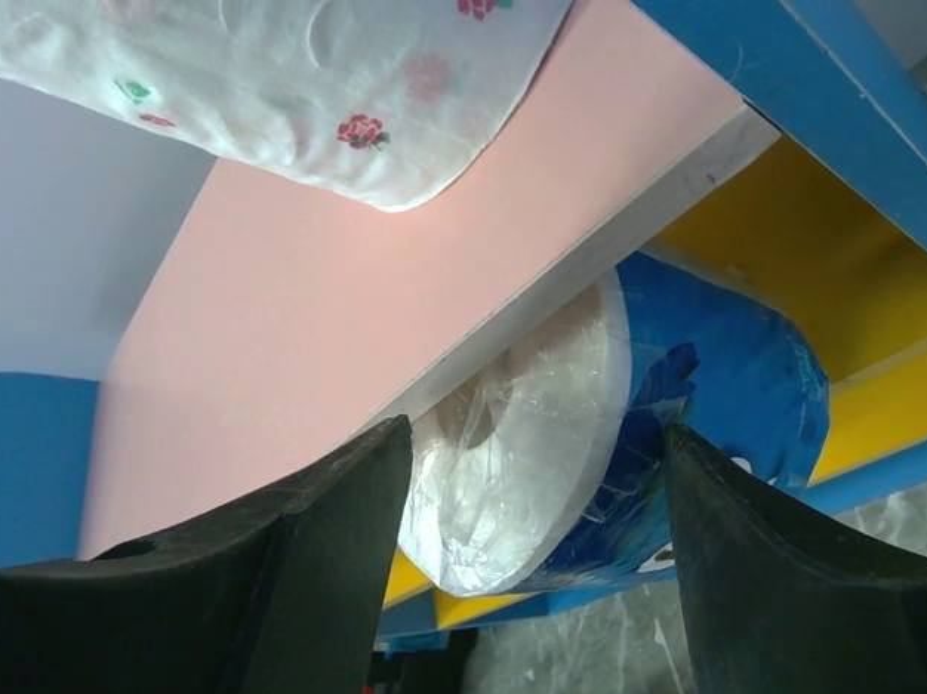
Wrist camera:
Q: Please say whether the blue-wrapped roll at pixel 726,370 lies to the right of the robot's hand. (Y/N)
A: Y
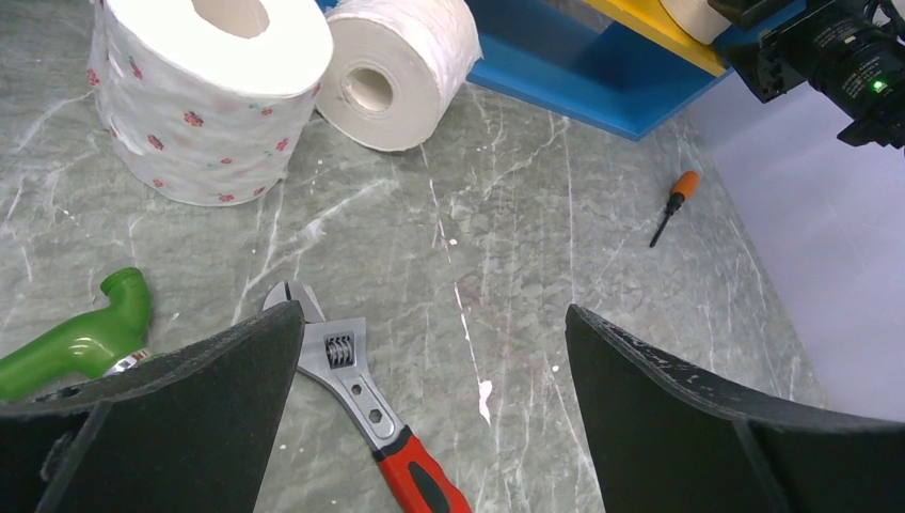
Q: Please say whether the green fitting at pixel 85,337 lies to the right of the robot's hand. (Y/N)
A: N
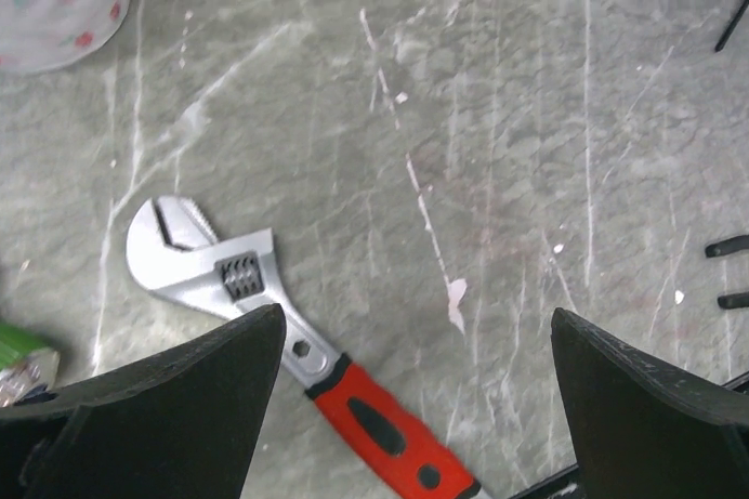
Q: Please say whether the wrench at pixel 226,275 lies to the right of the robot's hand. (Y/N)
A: N
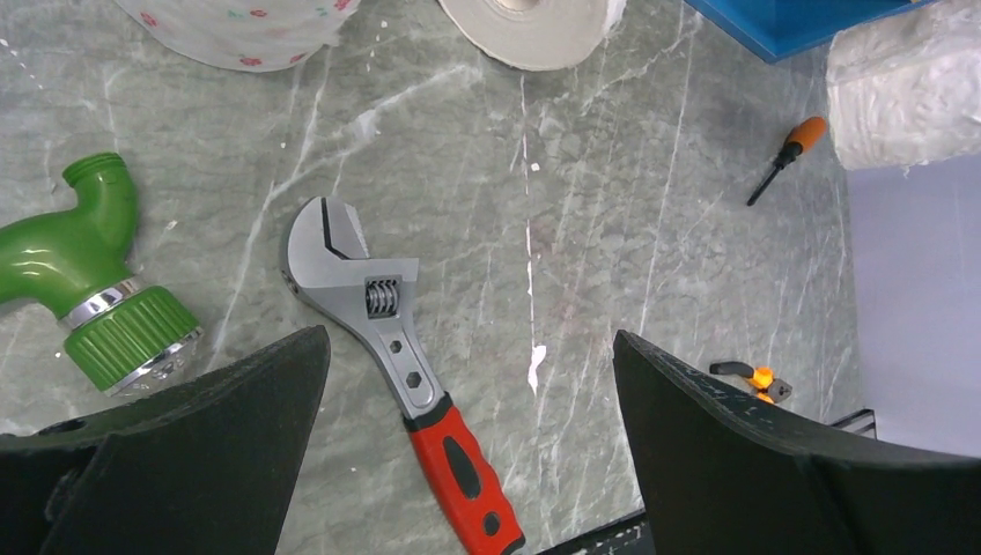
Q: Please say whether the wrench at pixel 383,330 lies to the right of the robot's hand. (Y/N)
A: N
